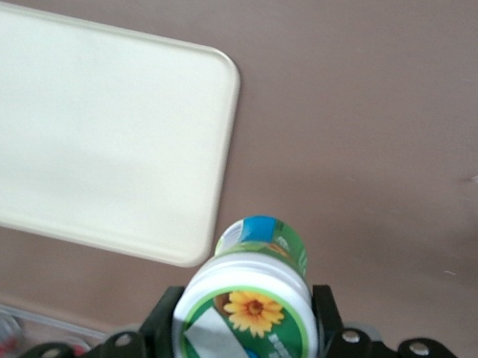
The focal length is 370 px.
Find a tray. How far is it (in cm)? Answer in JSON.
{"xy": [77, 133], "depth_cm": 44.9}
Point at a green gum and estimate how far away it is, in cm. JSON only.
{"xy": [249, 325], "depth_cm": 12.9}
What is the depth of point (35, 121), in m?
0.449
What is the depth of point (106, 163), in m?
0.455
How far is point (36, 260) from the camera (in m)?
0.493
